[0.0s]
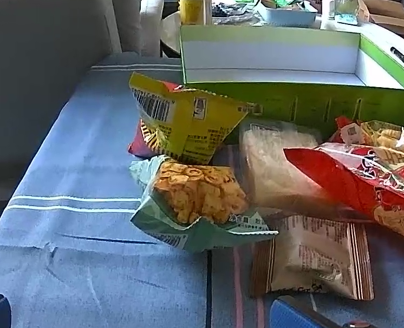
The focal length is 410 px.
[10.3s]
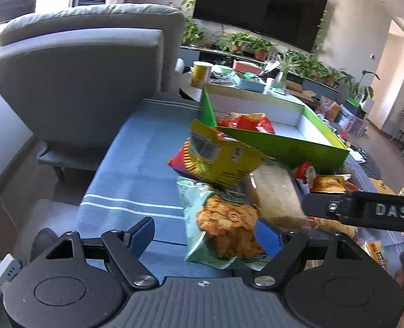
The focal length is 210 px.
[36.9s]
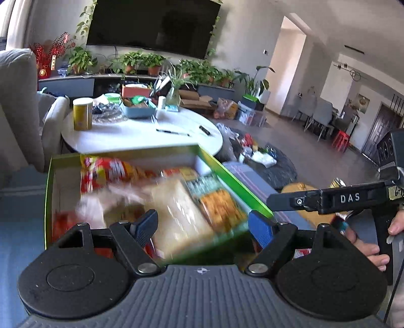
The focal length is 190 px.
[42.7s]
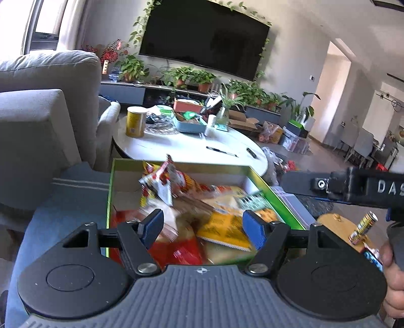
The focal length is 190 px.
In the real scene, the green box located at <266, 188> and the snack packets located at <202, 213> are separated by 5.9 in, point to point.
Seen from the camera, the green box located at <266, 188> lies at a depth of 12.5 in.
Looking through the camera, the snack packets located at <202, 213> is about 8.7 in away.
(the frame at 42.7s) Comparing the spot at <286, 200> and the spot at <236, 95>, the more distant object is the spot at <236, 95>.
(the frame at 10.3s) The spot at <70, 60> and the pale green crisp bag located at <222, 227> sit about 16.6 in from each other.
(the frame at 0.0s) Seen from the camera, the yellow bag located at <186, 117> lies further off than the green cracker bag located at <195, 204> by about 1.8 in.
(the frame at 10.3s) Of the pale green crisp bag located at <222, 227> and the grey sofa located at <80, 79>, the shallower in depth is the pale green crisp bag.
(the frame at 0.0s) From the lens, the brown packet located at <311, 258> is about 9.3 in away.
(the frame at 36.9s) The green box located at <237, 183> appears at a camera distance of 10.7 in.
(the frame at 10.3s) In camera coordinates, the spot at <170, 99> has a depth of 17.8 in.
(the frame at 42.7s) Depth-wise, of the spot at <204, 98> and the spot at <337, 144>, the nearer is the spot at <204, 98>.
